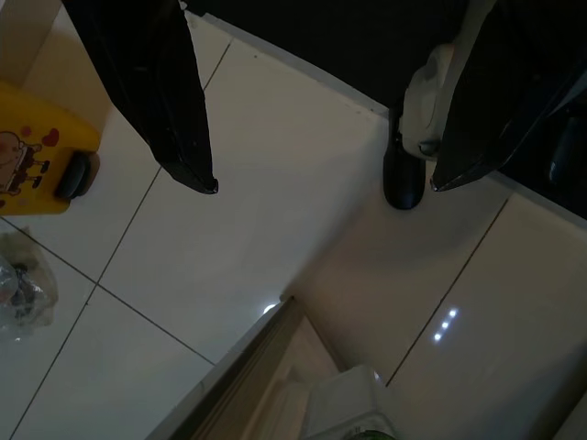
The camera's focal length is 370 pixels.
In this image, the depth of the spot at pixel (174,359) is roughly 75.9 cm.
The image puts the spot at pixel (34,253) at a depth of 80.4 cm.
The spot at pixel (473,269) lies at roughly 68.1 cm from the camera.
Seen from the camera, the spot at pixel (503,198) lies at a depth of 67.1 cm.
